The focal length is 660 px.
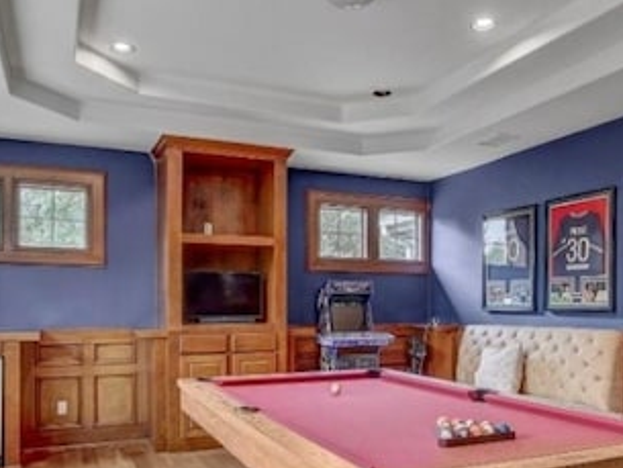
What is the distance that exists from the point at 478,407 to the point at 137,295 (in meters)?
3.94

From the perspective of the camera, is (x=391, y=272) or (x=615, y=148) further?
(x=391, y=272)

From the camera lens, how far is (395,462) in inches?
73.5

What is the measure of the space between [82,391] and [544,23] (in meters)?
4.56

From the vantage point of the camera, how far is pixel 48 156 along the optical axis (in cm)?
587

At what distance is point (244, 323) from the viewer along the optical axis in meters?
5.66

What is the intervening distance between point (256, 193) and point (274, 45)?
221cm

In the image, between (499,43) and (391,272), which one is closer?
(499,43)

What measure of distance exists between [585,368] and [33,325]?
4.47m

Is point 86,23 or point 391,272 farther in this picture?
point 391,272

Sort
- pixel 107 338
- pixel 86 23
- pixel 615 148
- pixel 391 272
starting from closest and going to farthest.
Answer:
pixel 86 23 → pixel 615 148 → pixel 107 338 → pixel 391 272

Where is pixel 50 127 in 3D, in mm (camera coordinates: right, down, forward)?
(-2010, -800, 5364)

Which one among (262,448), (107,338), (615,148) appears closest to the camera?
(262,448)

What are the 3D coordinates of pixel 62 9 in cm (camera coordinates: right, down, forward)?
(-122, -110, 349)

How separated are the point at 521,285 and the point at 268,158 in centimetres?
246

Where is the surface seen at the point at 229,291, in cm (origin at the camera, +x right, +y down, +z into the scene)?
(-71, 52, 585)

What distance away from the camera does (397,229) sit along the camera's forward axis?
23.3ft

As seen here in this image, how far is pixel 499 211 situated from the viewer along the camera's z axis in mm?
6034

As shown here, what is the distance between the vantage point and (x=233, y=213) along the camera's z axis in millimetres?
6228

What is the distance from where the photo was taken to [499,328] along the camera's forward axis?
5.72m

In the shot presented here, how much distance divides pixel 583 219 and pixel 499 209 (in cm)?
108

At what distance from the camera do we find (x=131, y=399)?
19.1 ft

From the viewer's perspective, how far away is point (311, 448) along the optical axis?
2.00 meters
